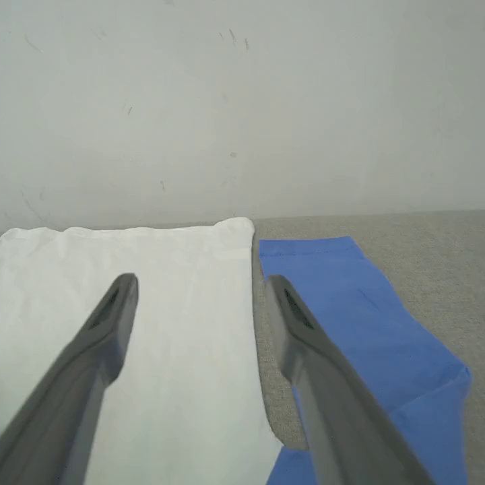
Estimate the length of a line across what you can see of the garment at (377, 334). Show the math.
True span: about 21.9 cm
Opposite edges: (300, 240), (462, 437)
Span in pixels = sqrt((462 - 300)^2 + (437 - 240)^2) = 255 px
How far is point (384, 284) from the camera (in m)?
0.30
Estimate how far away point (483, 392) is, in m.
0.21
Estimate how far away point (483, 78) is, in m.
0.44
